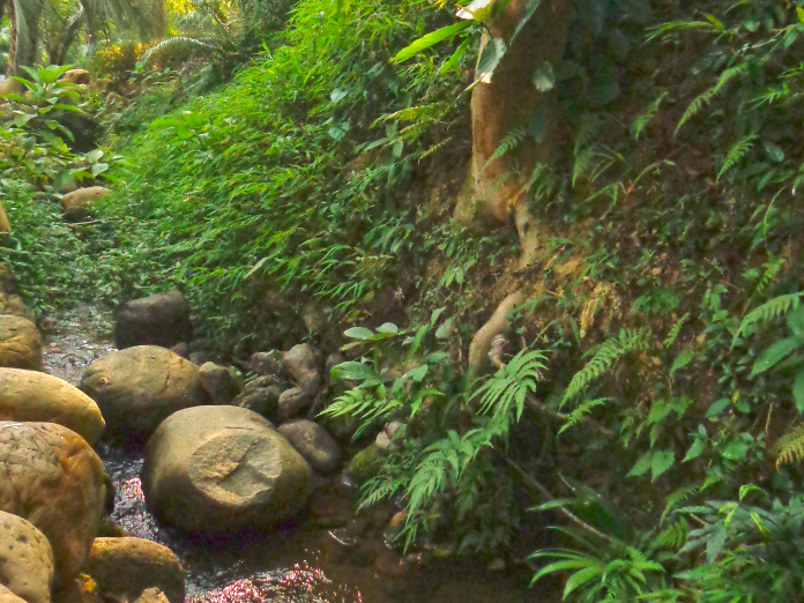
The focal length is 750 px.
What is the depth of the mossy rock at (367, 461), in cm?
425.8
